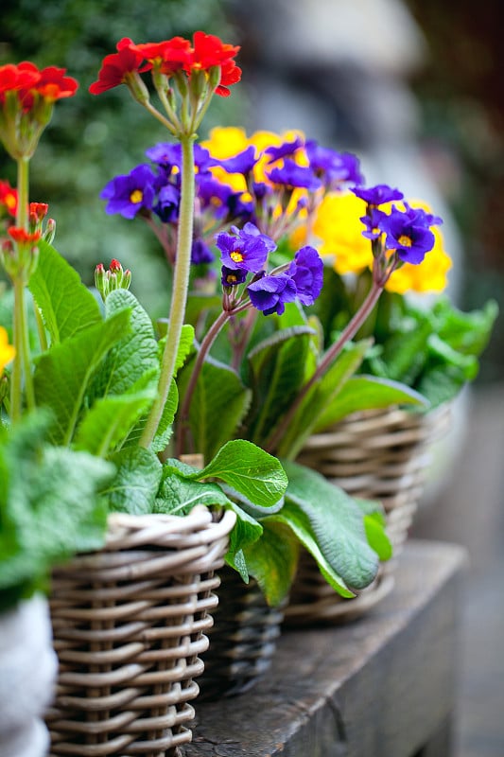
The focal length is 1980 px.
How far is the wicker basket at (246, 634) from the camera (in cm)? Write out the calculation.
Edges: (230, 568), (203, 700)
Actual size ≈ 8.1 cm
Size in the image = √((230 - 203)² + (700 - 568)²) = 135 px
Distance from the camera = focal length × actual size / size in the image = 1980 × 8.1 / 135 = 118.8 cm
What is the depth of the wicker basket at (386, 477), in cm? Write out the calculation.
Edges: (385, 410), (310, 625)
Actual size ≈ 15.1 cm
Size in the image = √((385 - 310)² + (625 - 410)²) = 228 px
Distance from the camera = focal length × actual size / size in the image = 1980 × 15.1 / 228 = 131.1 cm
